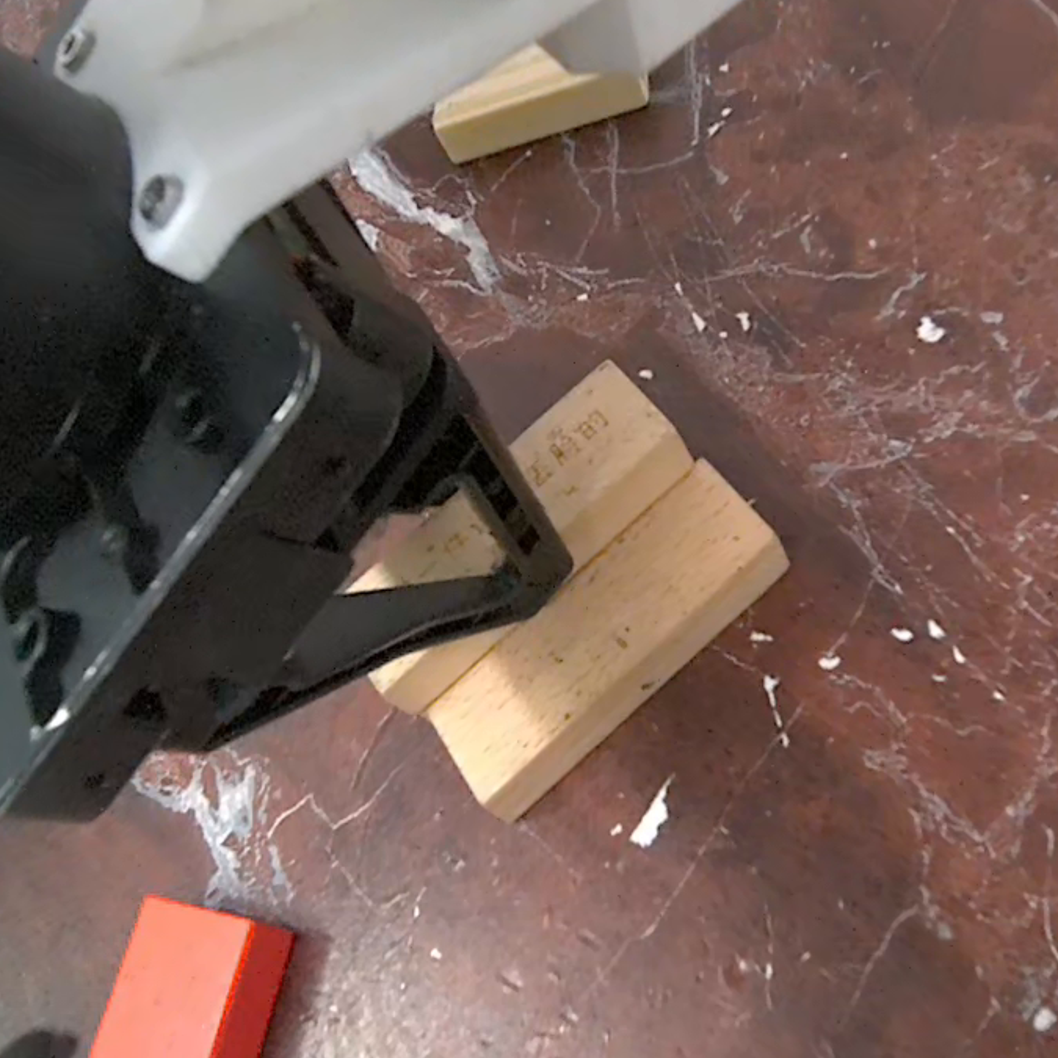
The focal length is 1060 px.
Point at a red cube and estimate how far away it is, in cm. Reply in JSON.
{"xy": [188, 1010], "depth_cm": 20.5}
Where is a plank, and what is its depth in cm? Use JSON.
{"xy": [596, 455], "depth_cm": 21.2}
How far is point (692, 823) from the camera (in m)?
0.20
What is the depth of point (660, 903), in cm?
19.8
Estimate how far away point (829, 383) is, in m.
0.23
